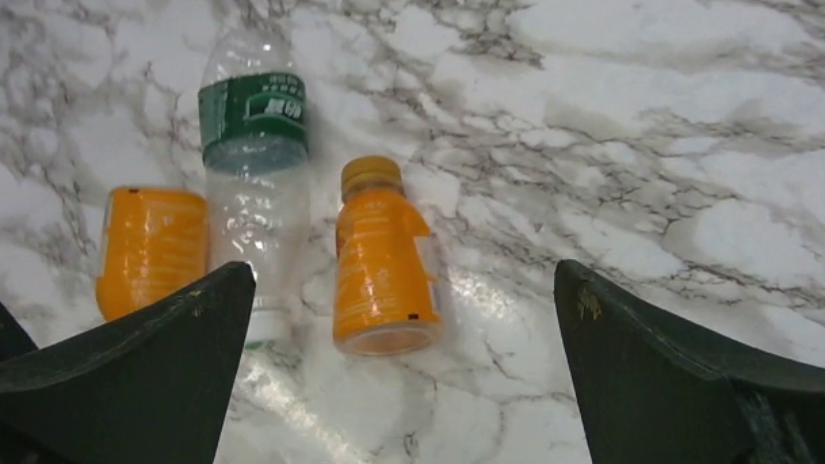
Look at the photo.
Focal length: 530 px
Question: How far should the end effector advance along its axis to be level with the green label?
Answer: 7.9 inches

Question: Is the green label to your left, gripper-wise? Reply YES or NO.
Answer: YES

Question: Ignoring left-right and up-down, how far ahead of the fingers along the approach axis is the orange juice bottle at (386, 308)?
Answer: 2.2 inches

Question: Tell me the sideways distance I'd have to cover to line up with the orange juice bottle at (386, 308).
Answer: left 0.5 inches

